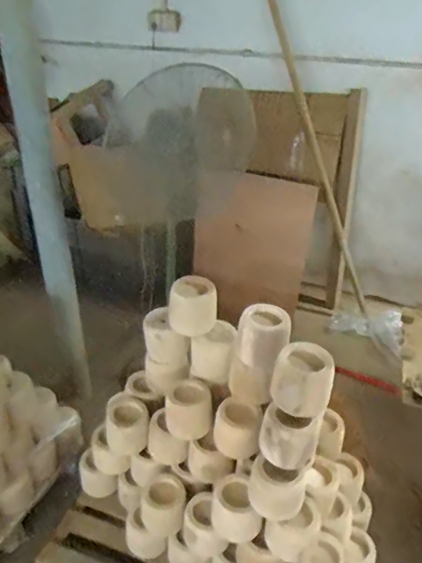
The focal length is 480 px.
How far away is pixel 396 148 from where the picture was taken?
7.900 ft

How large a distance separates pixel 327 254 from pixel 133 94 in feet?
4.289

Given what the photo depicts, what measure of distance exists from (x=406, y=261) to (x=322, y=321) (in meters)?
0.596

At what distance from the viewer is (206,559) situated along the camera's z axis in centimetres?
126.4

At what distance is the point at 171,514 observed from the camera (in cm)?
131.9

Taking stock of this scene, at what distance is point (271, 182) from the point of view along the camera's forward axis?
2257 mm

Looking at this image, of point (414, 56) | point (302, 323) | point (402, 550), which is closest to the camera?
point (402, 550)

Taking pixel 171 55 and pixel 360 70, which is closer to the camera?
pixel 360 70

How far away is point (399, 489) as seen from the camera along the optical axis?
176.3 cm

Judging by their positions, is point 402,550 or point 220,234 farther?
point 220,234

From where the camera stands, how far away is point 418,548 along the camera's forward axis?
164.3 cm

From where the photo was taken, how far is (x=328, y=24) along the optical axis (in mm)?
2095

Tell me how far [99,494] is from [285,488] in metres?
0.693

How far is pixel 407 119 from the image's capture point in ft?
7.566

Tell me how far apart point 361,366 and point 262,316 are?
1.421 metres

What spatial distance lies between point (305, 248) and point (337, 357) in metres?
0.579

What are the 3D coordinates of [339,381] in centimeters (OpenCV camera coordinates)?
(52.5, 40.9, 195.6)

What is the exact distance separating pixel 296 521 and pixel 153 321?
643mm

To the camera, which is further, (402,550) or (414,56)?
(414,56)

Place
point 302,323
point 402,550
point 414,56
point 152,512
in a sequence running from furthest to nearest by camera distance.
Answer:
point 302,323
point 414,56
point 402,550
point 152,512

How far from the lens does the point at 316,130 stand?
7.436 ft

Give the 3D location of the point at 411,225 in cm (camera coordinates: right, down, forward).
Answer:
(103.6, -28.6, 253.7)

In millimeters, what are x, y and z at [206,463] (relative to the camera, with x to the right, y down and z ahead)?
(-12, 506, 1307)
